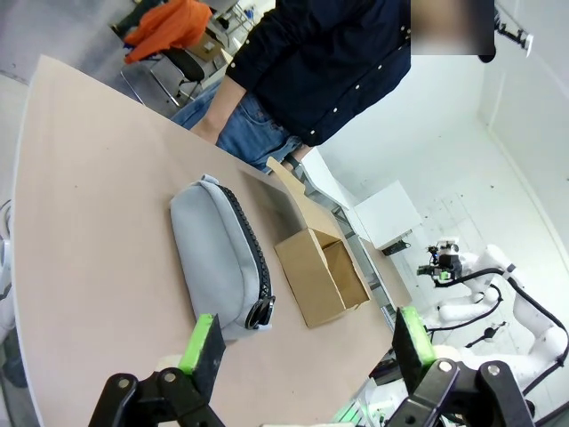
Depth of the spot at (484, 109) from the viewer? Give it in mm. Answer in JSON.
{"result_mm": 2912}
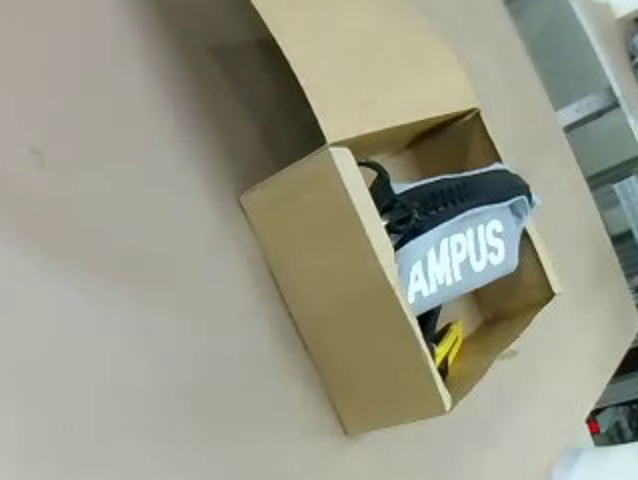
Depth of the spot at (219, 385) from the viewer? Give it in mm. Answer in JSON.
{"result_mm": 422}
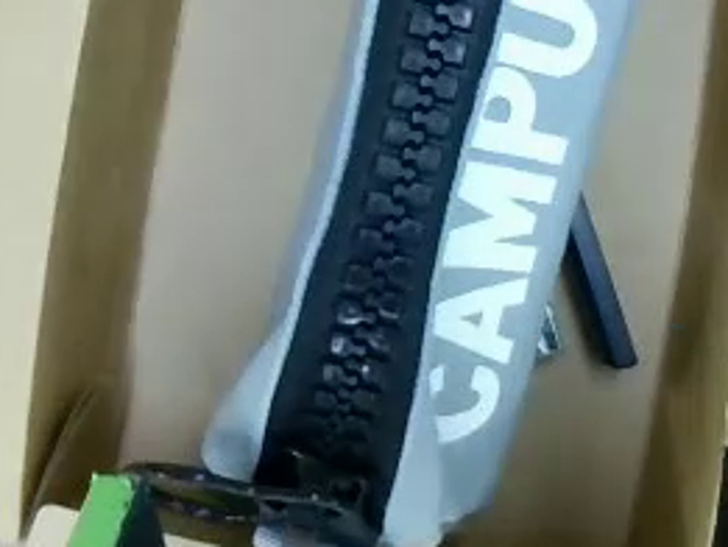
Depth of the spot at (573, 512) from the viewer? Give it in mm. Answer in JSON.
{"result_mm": 332}
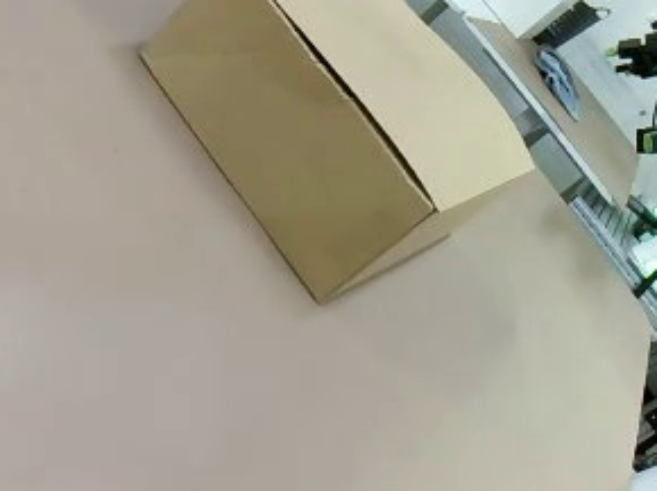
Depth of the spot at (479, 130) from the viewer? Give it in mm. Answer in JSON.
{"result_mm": 542}
